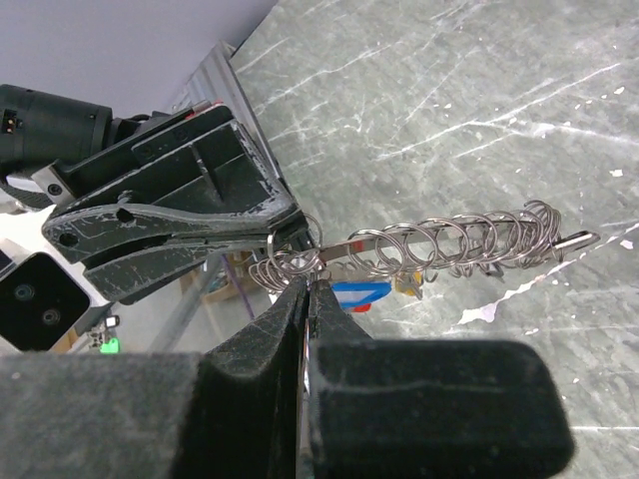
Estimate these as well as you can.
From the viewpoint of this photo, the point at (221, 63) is 62 cm away.
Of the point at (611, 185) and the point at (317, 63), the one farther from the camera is the point at (317, 63).
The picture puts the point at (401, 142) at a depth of 43 cm.
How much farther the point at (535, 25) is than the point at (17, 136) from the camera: 15 cm.
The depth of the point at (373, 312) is 43 cm.
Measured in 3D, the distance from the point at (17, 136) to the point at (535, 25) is 43 cm.
